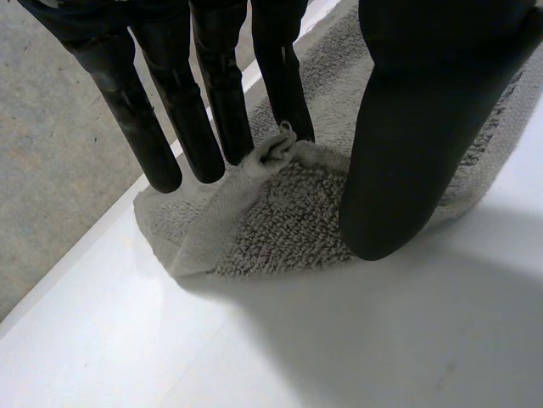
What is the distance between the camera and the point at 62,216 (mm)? 583
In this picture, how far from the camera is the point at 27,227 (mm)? 561
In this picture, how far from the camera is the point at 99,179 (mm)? 602
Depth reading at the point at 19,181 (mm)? 546
